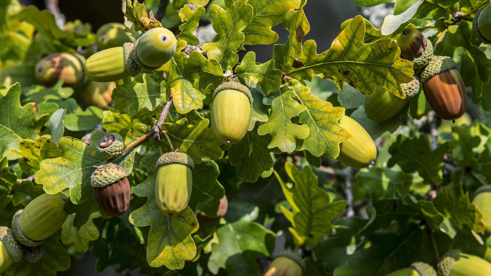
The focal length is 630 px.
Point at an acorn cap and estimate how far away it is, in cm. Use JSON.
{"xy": [233, 87], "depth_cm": 30.8}
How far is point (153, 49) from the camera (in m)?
0.298
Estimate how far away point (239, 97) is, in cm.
30.3
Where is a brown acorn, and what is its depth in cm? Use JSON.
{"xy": [111, 189], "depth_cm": 31.0}
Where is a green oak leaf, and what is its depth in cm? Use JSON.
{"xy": [356, 62], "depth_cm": 32.2}
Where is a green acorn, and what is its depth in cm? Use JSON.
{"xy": [173, 182], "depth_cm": 30.1}
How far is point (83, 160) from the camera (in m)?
0.326
